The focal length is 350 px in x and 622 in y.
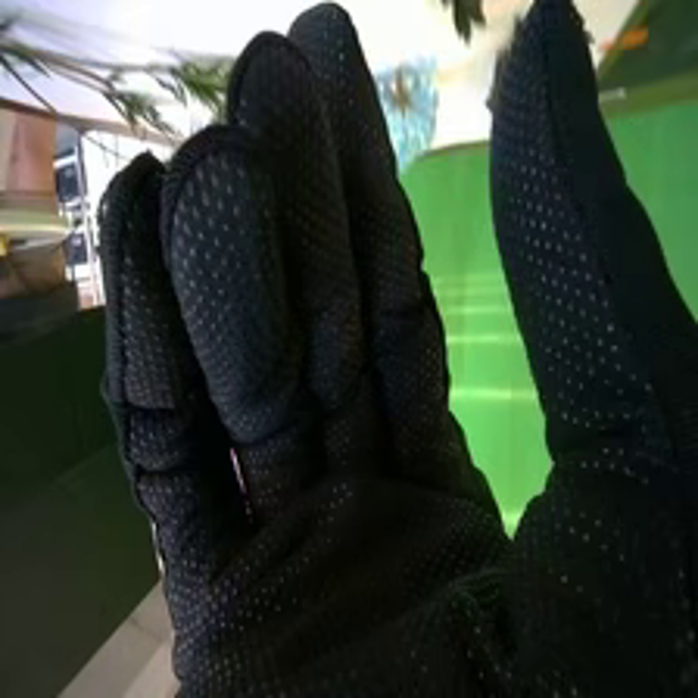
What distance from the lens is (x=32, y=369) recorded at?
566mm

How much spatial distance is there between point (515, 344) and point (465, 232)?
184 millimetres

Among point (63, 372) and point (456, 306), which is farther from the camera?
point (456, 306)

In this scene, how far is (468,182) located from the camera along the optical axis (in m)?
0.822

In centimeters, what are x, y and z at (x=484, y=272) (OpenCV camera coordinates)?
(30.4, -9.6, 81.0)

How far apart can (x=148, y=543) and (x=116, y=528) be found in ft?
0.233

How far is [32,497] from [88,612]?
6.02 inches

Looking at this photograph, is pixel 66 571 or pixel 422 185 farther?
pixel 422 185

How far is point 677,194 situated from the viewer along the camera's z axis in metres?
0.648

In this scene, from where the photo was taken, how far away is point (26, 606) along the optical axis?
0.552m

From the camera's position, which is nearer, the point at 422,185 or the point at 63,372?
the point at 63,372

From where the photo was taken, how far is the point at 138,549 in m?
0.711

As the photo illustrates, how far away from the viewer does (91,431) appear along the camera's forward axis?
2.102 ft

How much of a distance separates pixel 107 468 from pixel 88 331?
0.489 feet

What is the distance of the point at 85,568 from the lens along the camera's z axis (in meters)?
0.622

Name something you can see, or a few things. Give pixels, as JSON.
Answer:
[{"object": "blue flower", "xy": [409, 107]}]

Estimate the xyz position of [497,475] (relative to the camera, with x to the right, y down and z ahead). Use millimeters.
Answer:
(316, 158, 766)

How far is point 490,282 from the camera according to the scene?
803 mm
